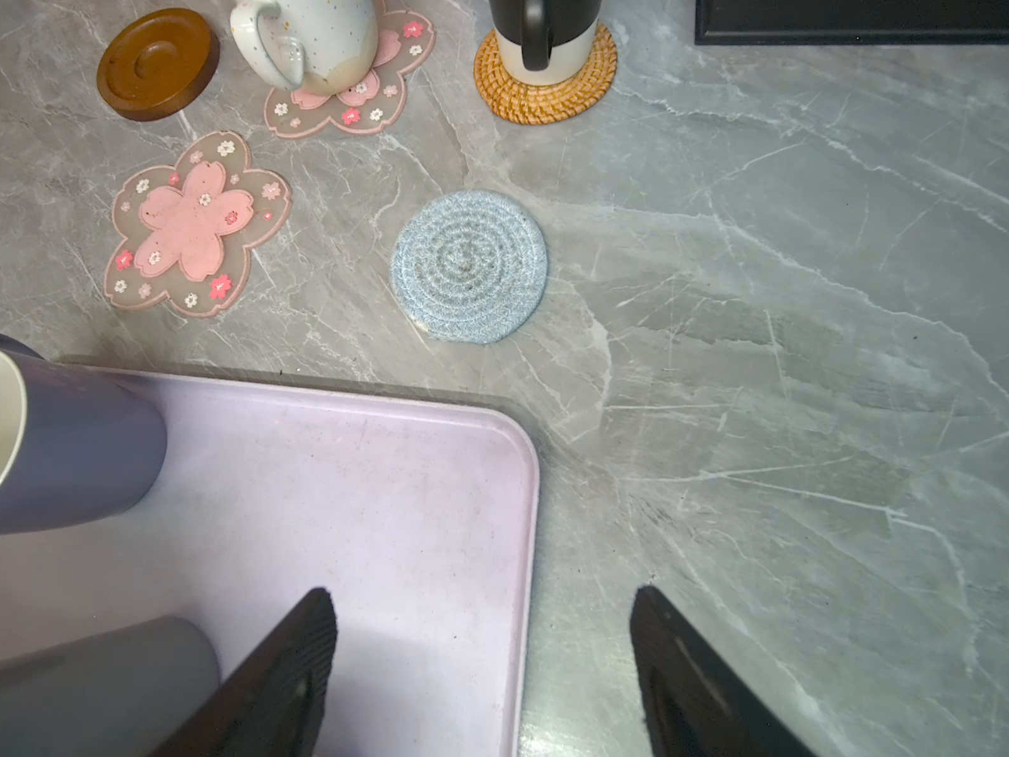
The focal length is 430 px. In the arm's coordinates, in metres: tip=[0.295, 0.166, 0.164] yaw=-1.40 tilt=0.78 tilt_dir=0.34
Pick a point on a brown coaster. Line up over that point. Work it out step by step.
Brown coaster: pixel (523, 103)
Where the gripper would land: (520, 548)
Gap right in the image ~ 0.011 m
Gap up in the image ~ 0.286 m
Image right, in the arm's axes = (cos(yaw), sin(yaw)) = (cos(-1.40), sin(-1.40)) = (0.170, -0.985)
Image up, in the arm's axes = (-sin(yaw), cos(yaw)) = (0.985, 0.170)
Move = gap right * image right + gap up * image up = 0.011 * (0.170, -0.985) + 0.286 * (0.985, 0.170) = (0.284, 0.038) m
New position = tip + move = (0.295, 0.166) + (0.284, 0.038) = (0.579, 0.204) m
Distance to move = sqrt(0.284**2 + 0.038**2) = 0.287 m
Lined up before moving (within 0.02 m)? 0.287 >= 0.02, so no
